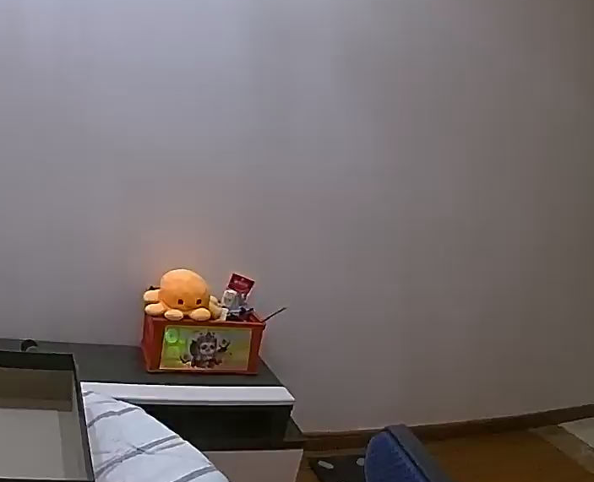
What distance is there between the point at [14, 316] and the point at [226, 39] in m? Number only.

1.1

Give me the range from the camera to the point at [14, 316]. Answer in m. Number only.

1.4

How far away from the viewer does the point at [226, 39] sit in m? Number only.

1.5

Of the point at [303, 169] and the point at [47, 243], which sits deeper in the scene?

point at [303, 169]

